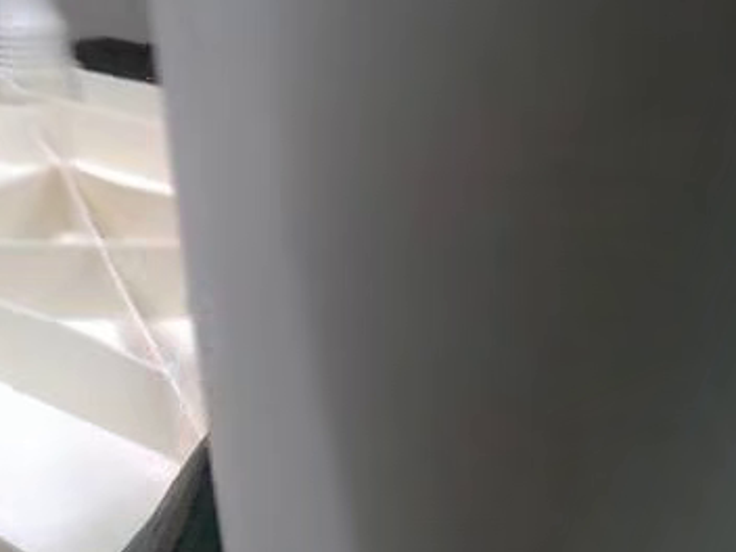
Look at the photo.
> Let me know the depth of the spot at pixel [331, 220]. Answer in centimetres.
Maybe 4.8cm.
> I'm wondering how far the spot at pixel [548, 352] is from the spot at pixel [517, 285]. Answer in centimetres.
~0.4cm
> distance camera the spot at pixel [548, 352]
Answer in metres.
It's roughly 0.047m from the lens.
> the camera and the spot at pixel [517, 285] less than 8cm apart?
yes
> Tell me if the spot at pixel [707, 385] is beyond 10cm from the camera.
no
